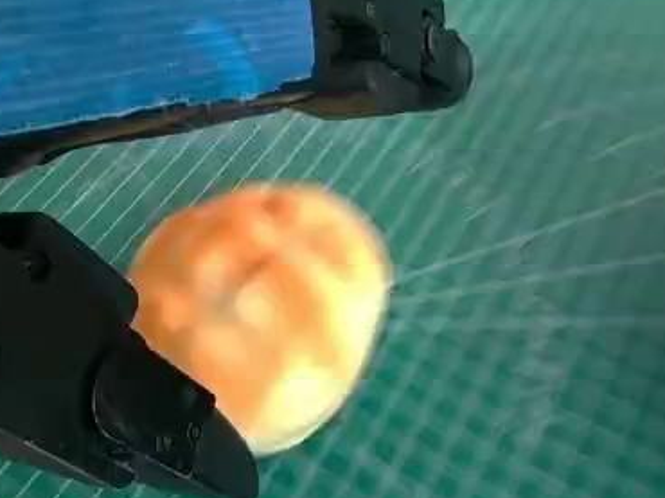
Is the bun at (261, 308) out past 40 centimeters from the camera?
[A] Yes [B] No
B
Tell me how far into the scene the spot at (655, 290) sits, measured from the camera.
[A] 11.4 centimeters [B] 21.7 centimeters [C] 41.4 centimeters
B
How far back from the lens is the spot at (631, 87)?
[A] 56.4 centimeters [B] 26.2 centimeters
B
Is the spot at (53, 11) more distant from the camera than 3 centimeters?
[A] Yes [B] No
A
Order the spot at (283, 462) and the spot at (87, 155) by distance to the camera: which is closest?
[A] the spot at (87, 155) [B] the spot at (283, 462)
B
